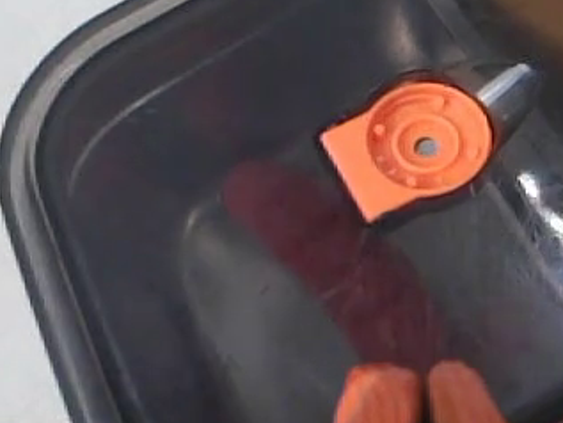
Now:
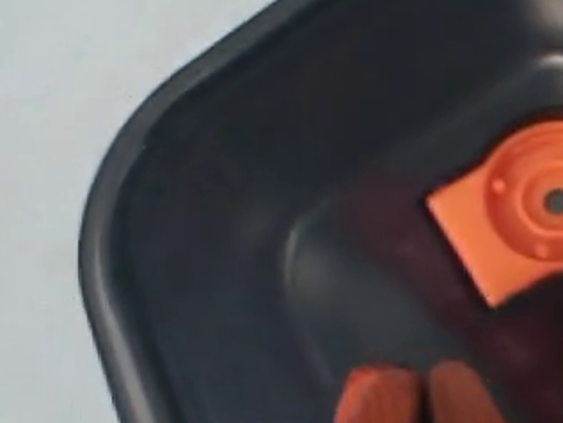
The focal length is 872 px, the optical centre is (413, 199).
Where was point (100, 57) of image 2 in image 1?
hidden
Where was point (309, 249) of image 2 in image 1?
[197, 235]
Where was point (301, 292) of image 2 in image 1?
[187, 269]
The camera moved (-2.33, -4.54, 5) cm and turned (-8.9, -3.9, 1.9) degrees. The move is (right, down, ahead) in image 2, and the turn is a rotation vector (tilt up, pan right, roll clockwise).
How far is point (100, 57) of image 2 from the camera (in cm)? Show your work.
Same point in image 1: hidden, so can't triangulate
Estimated depth ~ 29.7 cm
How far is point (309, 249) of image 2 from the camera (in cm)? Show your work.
Same point in image 1: (197, 235)
Lens distortion: small
Corrected for the turn = (197, 235) rotated by (8.9, 3.9, -1.9) degrees = (257, 106)
Shift in y = 106 - 249 = -143 px
Pixels from centre = 106 - 199 = -93 px
Depth = (focal length * move down - pixels from centre * move ahead) / shift = (872 * (-4.54) - (-93) * 5) / (-143) = (-3958.88 - (-465)) / (-143) = -3493.88 / (-143) = 24.4 cm
